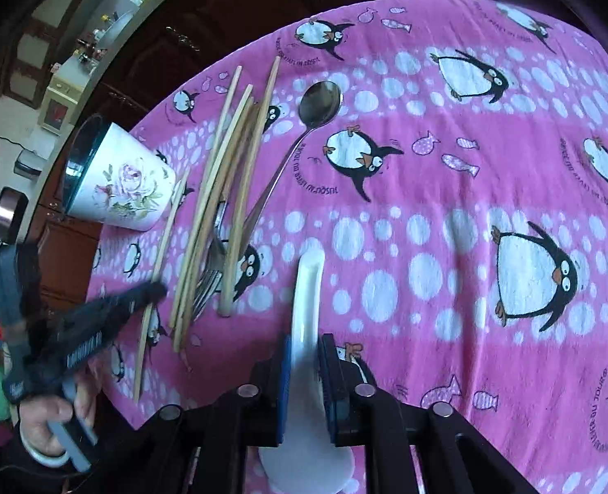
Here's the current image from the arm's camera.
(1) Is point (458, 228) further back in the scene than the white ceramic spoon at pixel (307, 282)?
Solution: nope
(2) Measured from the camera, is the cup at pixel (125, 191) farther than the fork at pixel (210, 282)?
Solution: yep
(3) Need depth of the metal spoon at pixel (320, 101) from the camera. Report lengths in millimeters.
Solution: 178 mm
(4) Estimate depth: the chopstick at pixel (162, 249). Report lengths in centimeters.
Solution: 23.4 cm
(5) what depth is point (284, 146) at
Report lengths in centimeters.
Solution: 18.9 cm
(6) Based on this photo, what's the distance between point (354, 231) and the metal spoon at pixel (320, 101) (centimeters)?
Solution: 11.5 cm
